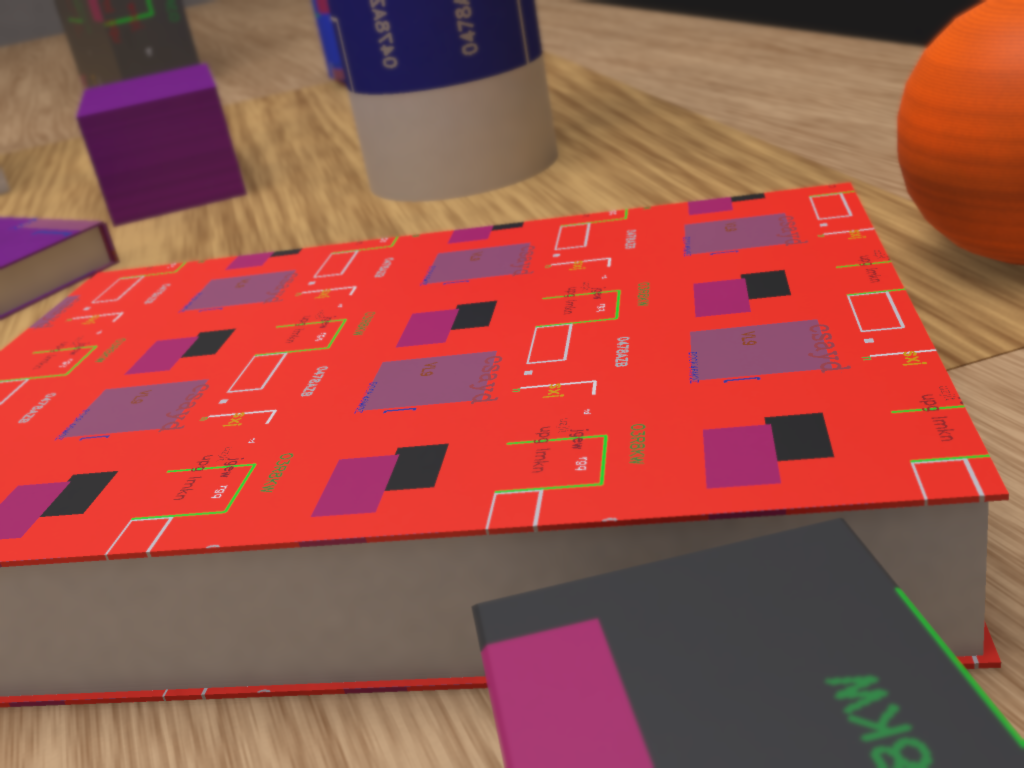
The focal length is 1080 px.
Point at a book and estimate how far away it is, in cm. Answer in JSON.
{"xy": [461, 443], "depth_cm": 17.3}
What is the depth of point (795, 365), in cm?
17.8
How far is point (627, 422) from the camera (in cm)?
17.0
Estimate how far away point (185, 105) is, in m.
0.433
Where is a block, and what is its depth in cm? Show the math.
Pixel: (159, 144)
Edges: (90, 160), (227, 127)
Size in the image = sqrt((227 - 90)^2 + (160 - 127)^2) = 141 px
True size ≈ 5.5 cm
Depth = focal length * true size / size in the image = 1080 * 5.5 / 141 = 42.1 cm
